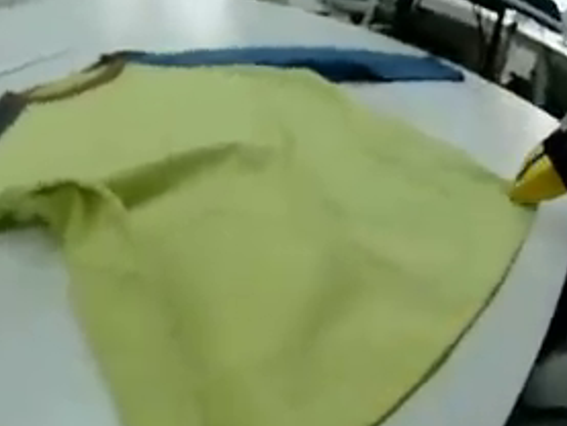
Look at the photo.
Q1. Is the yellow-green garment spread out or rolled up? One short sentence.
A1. It is spread out, with some wrinkles.

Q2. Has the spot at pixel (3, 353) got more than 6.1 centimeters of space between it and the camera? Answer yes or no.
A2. Yes.

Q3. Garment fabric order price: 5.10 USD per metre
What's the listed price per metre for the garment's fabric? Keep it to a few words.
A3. 5.10 USD per metre

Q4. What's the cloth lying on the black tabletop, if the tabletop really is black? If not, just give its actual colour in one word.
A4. White

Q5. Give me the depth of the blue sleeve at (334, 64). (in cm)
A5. From where the picture was taken, the blue sleeve at (334, 64) is about 45.6 centimeters away.

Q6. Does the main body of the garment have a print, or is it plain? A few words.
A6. Plain, no print

